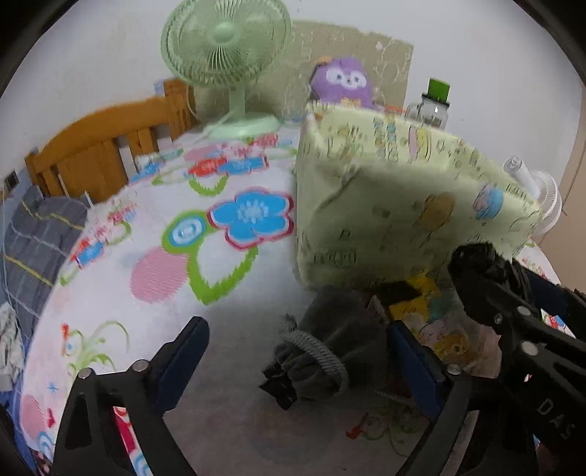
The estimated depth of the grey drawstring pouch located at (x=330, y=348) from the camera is 89 millimetres.
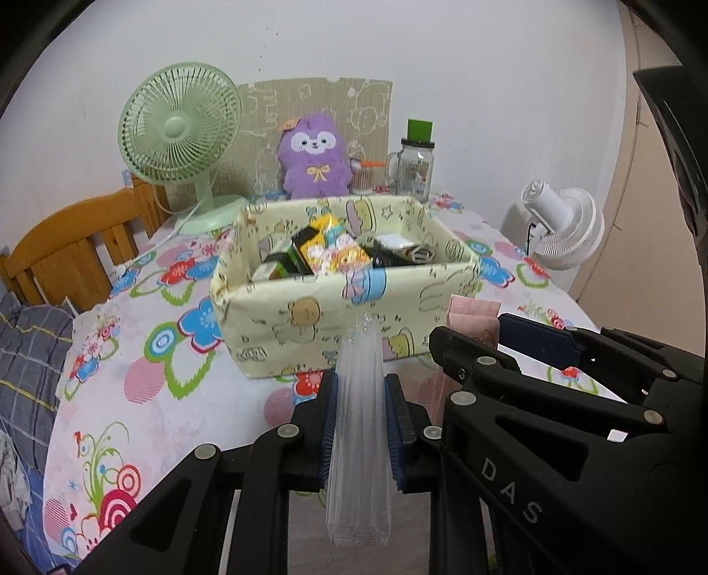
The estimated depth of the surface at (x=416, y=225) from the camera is 277 millimetres.
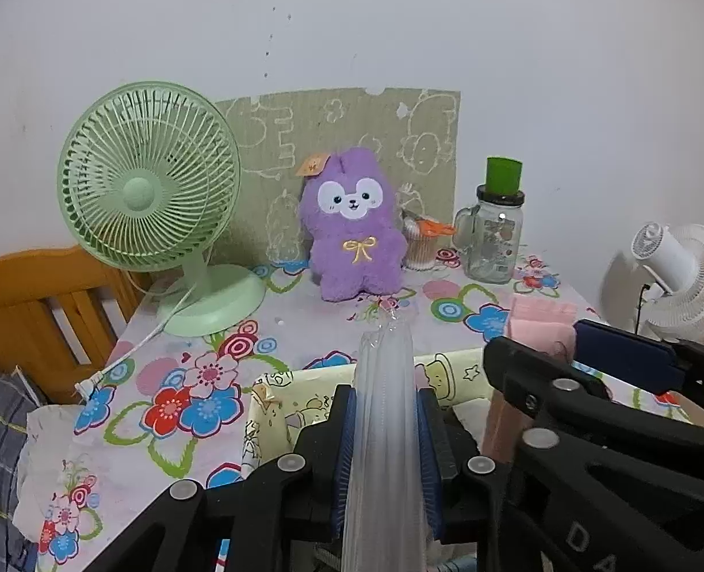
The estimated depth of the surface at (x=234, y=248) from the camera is 584 millimetres.
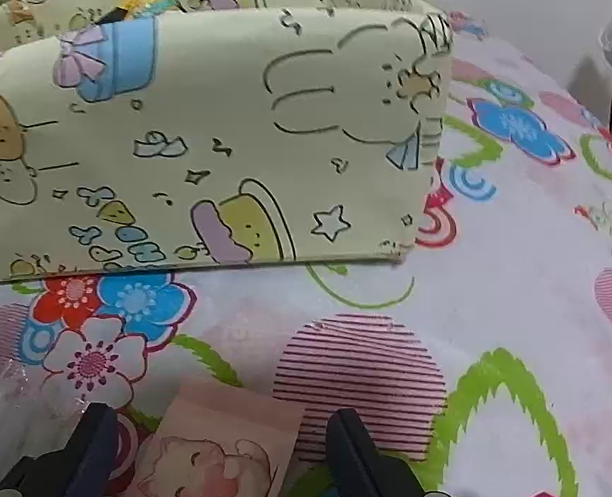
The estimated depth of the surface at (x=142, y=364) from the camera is 135 millimetres.
